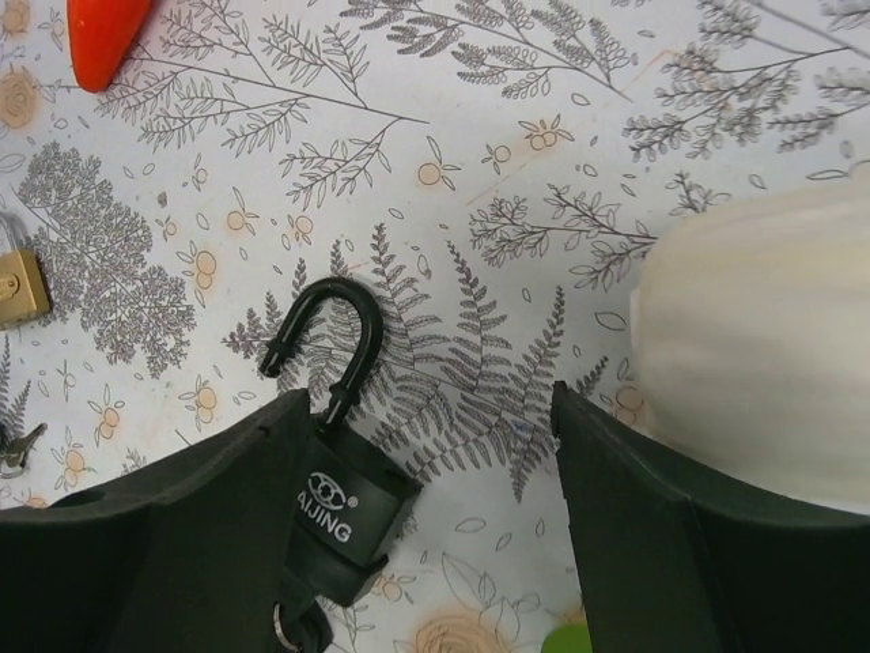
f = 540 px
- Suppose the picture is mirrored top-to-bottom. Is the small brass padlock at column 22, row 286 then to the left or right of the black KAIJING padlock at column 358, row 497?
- left
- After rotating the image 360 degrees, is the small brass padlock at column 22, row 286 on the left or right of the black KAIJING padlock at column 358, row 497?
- left
